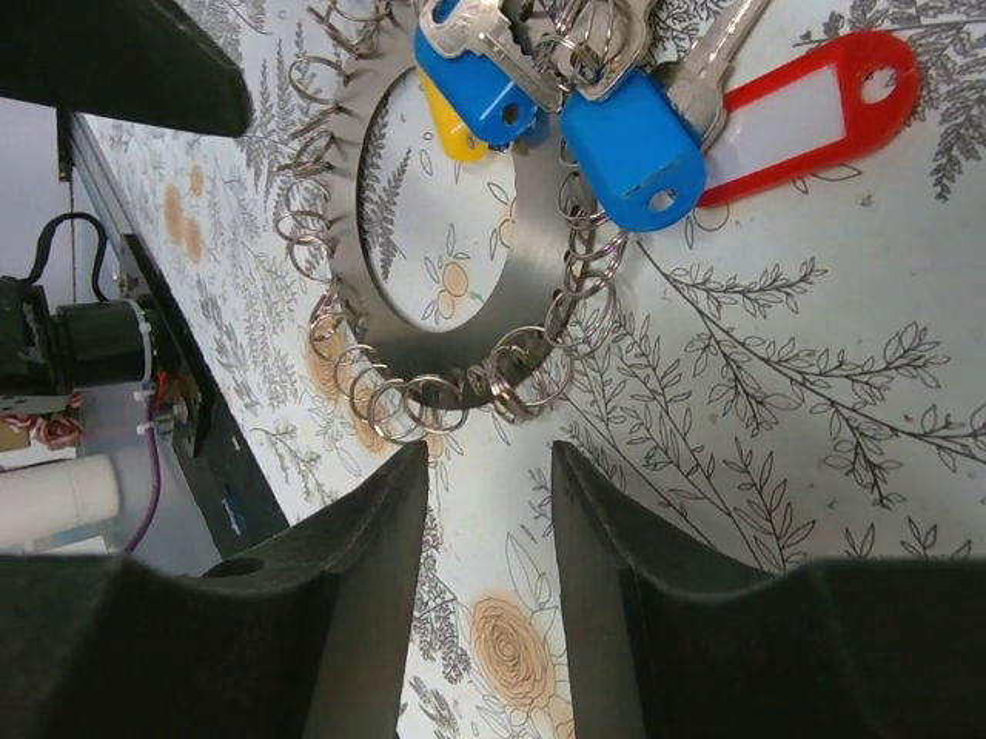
Where does the blue-headed key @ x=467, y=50 lie, in cm, relative to the point between the gripper's closed fingertips? Use camera axes x right, y down, z forward. -> [-0.6, -10.8, 1.4]
Suppose the camera sits at the origin with axes x right, y down, z forward. Where, in cm, is the red tag? -> [6.5, -5.8, 10.7]
